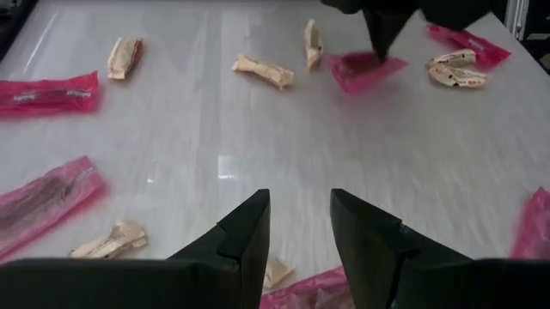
The depth of the pink-red packet at (491,55) relative to the pink packet at (35,205), from the camera's perspective: farther.
from the camera's view, the pink-red packet at (491,55) is, relative to the pink packet at (35,205), on the right.
Sliding the pink packet at (35,205) over to the pink-red packet at (491,55) would move it in the image in this vertical direction: up.
